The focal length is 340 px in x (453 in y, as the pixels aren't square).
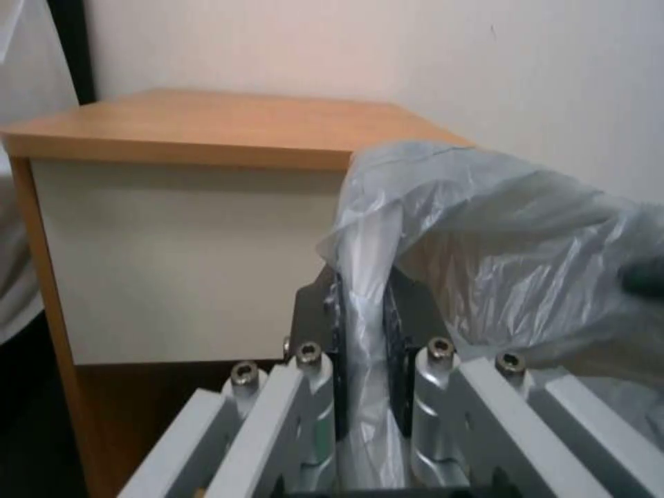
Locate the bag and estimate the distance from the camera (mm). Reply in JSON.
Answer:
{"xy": [511, 236], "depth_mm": 158}

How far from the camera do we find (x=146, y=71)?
524mm

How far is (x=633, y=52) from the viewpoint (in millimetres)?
632

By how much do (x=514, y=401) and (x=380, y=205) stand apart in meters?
0.075

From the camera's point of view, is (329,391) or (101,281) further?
(101,281)

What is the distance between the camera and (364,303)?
12.3 cm

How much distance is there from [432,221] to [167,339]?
0.274 meters

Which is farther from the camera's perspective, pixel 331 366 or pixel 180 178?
pixel 180 178

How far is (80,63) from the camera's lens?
48.7cm

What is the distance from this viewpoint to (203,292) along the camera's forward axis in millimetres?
307

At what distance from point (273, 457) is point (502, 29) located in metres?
0.686

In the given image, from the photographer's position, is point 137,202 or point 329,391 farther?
point 137,202

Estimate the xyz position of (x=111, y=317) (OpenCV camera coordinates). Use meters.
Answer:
(-0.200, 0.044, 0.304)

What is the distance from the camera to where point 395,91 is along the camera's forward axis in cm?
59.3

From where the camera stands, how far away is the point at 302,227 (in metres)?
0.301

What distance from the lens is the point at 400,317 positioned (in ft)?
0.356

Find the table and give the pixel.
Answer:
(200,128)

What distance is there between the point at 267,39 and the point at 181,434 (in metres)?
0.545

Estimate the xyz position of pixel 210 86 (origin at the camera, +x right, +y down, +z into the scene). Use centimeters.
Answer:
(-19.6, -20.3, 54.3)
